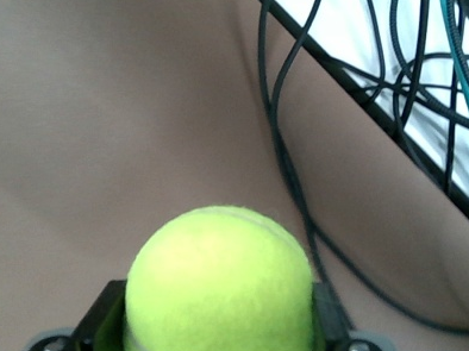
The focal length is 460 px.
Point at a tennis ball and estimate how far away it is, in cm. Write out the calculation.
Location: (219, 337)
Opposite edges: (126, 313), (311, 313)
Size in pixels = 311 - 126 = 185 px
Actual size ≈ 5.5 cm
Depth = focal length * actual size / size in pixels = 460 * 5.5 / 185 = 13.7 cm
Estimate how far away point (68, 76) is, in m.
0.28
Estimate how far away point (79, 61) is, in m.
0.28
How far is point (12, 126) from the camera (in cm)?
27.2
